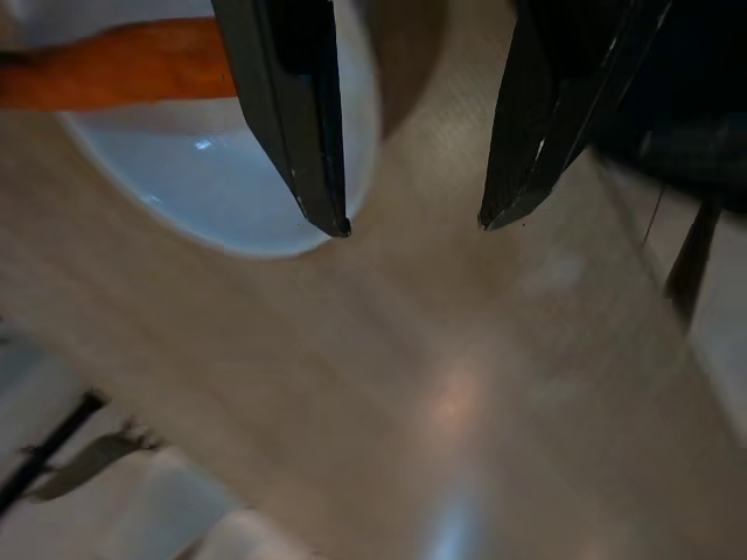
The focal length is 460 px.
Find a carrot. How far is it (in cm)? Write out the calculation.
Pixel: (118, 72)
Edge pixels: (111, 29), (118, 106)
Span in pixels = √((118 − 111)² + (106 − 29)²) = 77 px
Real span ≈ 2.9 cm
Distance from the camera = focal length × real span / span in pixels = 460 × 2.9 / 77 = 17.3 cm
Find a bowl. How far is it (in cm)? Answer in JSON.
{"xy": [223, 175], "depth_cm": 24.0}
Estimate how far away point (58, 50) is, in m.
0.184
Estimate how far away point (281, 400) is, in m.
0.461
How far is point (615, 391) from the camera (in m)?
0.281
